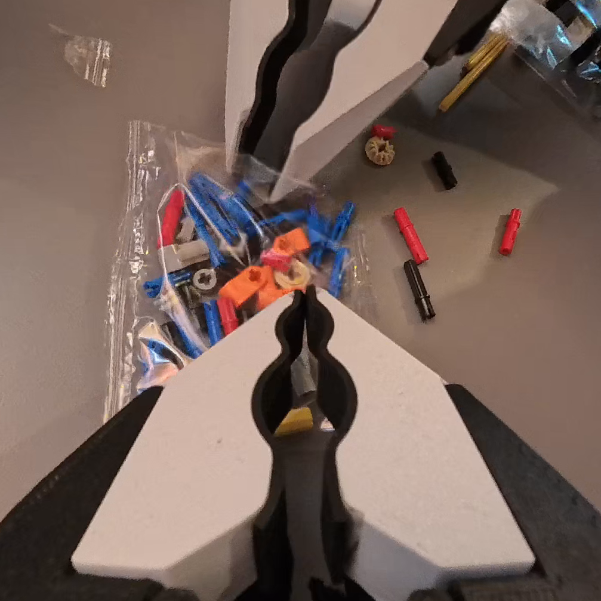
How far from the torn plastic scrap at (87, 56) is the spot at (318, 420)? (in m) 0.15 m.
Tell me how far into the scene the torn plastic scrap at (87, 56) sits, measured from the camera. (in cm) 18 cm.
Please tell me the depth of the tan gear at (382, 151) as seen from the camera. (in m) 0.21 m.
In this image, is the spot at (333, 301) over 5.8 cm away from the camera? Yes.
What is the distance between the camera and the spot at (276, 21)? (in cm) 15 cm.
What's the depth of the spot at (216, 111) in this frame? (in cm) 19 cm.
